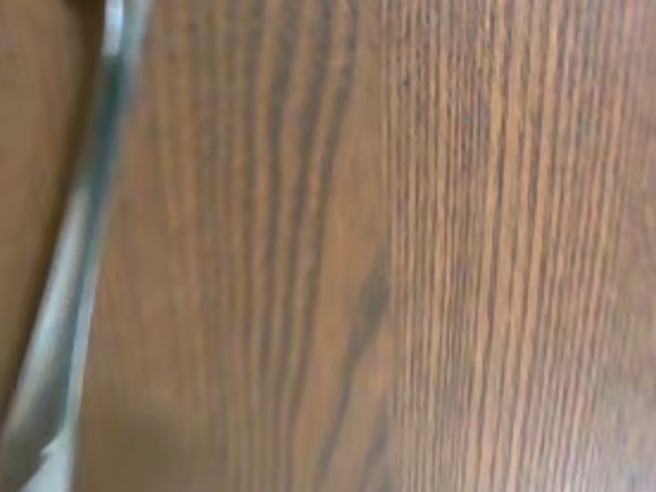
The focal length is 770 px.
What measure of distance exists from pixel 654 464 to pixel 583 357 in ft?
0.111

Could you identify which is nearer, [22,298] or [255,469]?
[22,298]

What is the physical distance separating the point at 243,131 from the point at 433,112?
0.115ft

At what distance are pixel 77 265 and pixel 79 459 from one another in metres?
0.051

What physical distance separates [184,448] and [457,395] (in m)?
0.062

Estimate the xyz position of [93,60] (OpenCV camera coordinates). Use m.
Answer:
(-0.043, -0.035, 0.140)

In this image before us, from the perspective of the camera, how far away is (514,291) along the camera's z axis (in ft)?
0.549

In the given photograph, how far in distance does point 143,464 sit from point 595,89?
0.399ft

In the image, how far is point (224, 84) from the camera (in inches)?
5.69

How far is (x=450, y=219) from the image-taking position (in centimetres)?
16.0

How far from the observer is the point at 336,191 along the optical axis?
15.5 cm

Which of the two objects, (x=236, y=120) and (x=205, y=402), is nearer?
(x=236, y=120)

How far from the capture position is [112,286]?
15.7 cm

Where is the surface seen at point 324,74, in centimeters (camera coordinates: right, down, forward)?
(-0.1, -3.1, 14.6)

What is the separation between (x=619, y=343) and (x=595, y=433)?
2.3cm

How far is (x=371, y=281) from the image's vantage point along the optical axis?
163mm

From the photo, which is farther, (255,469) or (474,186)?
(255,469)

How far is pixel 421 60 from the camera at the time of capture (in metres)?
0.147

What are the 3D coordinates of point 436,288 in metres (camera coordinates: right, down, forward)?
(0.021, 0.009, 0.165)

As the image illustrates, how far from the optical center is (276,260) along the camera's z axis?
0.522ft

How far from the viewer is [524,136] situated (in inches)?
6.11
